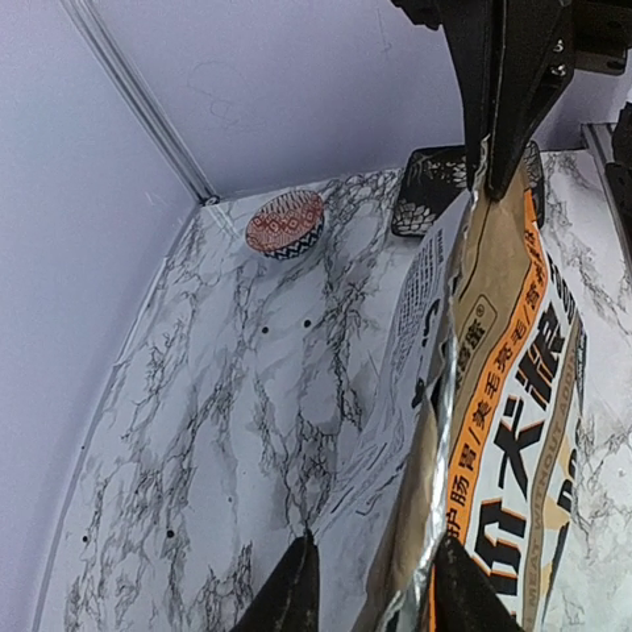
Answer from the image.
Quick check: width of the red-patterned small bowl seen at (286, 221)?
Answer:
118 mm.
